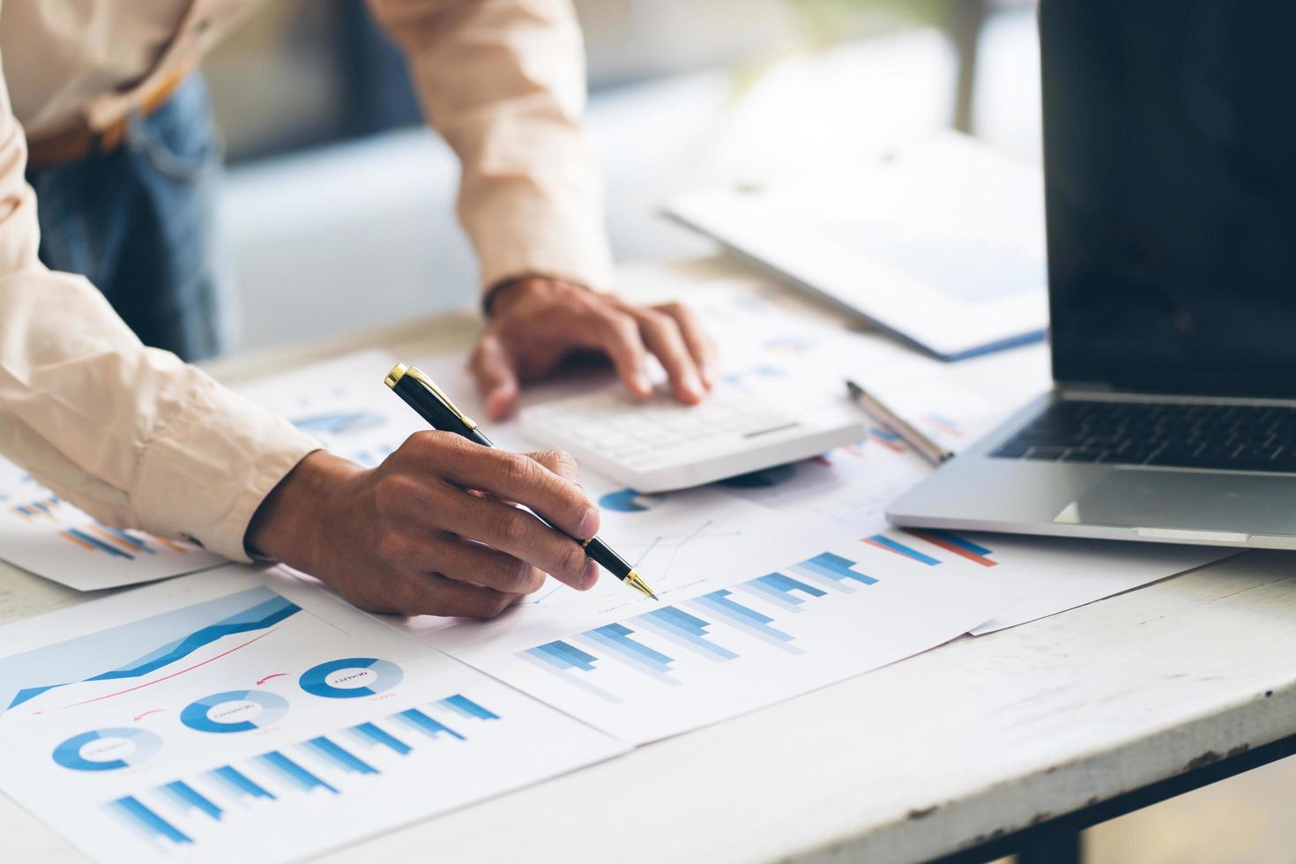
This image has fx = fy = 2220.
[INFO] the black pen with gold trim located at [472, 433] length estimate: 0.136 meters.
